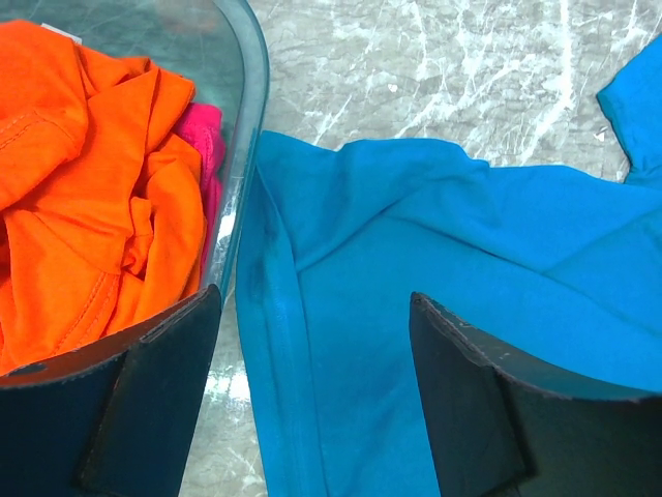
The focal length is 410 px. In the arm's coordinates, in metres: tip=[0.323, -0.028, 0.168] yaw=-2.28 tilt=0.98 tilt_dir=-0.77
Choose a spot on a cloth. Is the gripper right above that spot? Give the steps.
Cloth: at (543, 254)
Spot straight below the gripper: (301, 294)
Error right in the picture ≈ 0.188 m
Error up in the picture ≈ 0.035 m
Picture right, in the arm's axes = (cos(yaw), sin(yaw)) = (cos(-2.28), sin(-2.28)) = (-0.651, -0.759)
Picture up, in the arm's axes = (-sin(yaw), cos(yaw)) = (0.759, -0.651)
Move = error right × picture right + error up × picture up = 0.188 × (-0.651, -0.759) + 0.035 × (0.759, -0.651) = (-0.096, -0.165) m
Target = tip + move = (0.323, -0.028) + (-0.096, -0.165) = (0.227, -0.193) m
Distance to move = √((-0.096)² + (-0.165)²) = 0.191 m
Lined up (within 0.02 m)? 0.191 ≥ 0.02, so no
